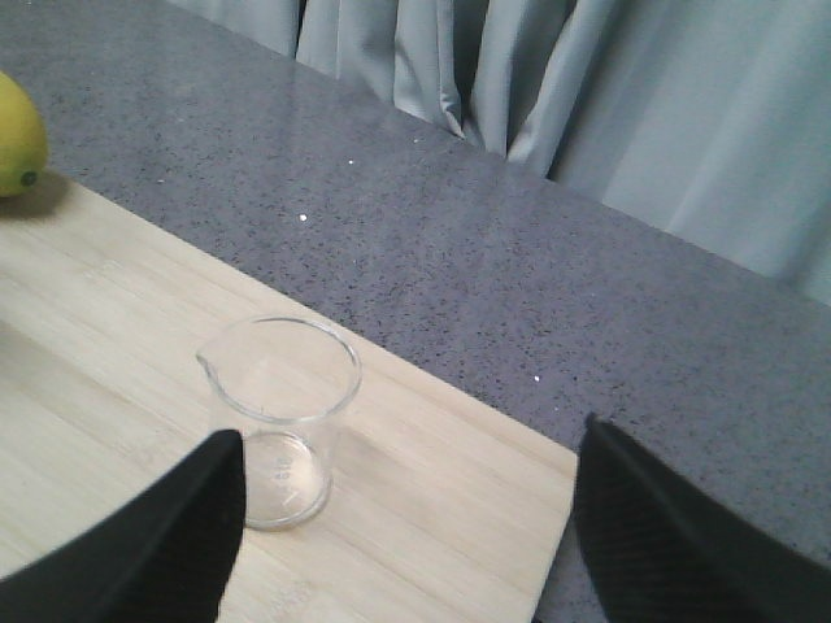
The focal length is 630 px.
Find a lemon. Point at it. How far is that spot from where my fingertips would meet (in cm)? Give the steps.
Where the fingertips would meet: at (423, 469), depth ≈ 11.7 cm
Lemon: at (24, 149), depth ≈ 31.2 cm
Ahead = object depth - fingertip depth = 31.2 - 11.7 = 19.5 cm
Right of the fingertips ≈ -19.3 cm
Down from the fingertips ≈ -10.4 cm
Distance = sqrt(ahead^2 + right^2 + down^2) = sqrt(19.5^2 + (-19.3)^2 + (-10.4)^2) = 29.3 cm
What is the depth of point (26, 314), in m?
0.279
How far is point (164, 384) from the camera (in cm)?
26.7
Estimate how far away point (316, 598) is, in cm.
21.2
